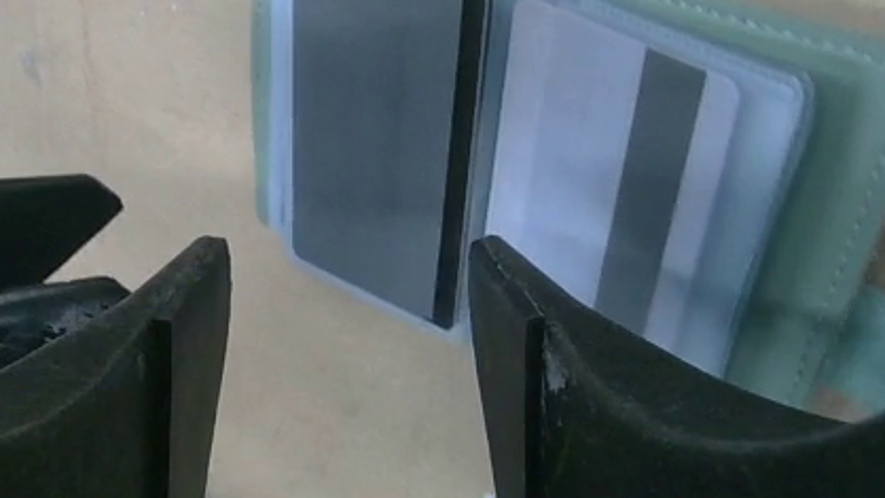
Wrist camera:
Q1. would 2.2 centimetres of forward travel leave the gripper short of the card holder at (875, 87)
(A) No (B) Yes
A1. A

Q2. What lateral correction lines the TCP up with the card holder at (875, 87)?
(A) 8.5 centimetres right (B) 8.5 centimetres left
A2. A

